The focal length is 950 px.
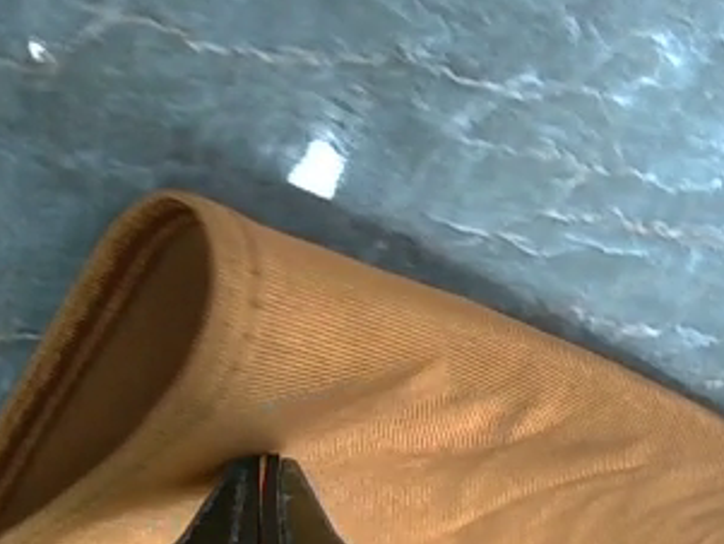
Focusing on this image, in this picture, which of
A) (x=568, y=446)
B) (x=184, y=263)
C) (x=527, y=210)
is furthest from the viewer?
(x=568, y=446)

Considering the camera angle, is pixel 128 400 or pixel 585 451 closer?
pixel 128 400

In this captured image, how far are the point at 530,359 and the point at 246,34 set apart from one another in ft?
0.26

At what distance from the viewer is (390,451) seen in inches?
6.59

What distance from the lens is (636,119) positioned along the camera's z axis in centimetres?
16.0

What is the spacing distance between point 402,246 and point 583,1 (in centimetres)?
4.3

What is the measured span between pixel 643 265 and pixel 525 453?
43mm

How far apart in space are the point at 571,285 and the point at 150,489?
0.08 meters

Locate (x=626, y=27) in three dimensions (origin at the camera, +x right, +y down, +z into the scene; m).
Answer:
(0.039, -0.036, 0.148)

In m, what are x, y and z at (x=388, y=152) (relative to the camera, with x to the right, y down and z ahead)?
(0.003, -0.017, 0.136)

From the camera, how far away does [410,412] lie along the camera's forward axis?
0.527 feet

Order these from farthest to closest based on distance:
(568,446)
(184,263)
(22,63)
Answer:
1. (568,446)
2. (184,263)
3. (22,63)

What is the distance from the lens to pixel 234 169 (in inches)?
4.89

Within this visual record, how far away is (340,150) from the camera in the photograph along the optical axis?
13.2cm

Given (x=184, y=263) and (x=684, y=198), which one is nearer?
(x=184, y=263)

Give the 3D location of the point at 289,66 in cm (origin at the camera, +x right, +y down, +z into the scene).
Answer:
(-0.9, -2.6, 12.1)

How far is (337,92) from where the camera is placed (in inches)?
4.99

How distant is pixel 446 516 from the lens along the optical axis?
0.631 ft

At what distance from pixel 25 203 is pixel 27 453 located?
1.50 inches

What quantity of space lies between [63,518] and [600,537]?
145 mm

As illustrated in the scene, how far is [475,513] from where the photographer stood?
7.78 inches

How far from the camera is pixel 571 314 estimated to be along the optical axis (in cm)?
17.8
